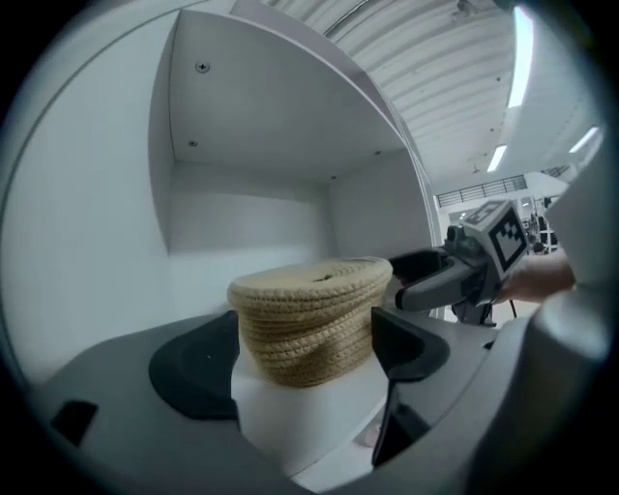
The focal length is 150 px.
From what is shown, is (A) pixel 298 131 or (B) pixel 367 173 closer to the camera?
(A) pixel 298 131

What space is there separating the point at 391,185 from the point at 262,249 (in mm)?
301

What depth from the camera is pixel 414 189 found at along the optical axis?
24.0 cm

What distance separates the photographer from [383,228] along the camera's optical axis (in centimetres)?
30.0

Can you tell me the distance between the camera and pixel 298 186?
35.2 cm

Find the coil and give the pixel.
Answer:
(310, 314)

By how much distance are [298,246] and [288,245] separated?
0.085 ft

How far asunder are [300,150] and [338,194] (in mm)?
183

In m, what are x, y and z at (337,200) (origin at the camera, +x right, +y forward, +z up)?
(0.078, 0.395, 0.125)

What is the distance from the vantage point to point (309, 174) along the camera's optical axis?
33.1 cm

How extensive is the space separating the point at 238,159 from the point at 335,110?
185 millimetres

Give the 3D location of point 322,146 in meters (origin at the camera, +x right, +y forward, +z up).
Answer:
(0.024, 0.233, 0.177)

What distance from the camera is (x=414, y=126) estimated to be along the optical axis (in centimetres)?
144.0

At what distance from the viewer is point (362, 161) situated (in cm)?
29.0

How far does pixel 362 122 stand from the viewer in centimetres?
17.6

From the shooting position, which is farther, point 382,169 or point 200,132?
point 382,169

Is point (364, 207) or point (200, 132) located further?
point (364, 207)

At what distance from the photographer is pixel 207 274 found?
21.7 centimetres
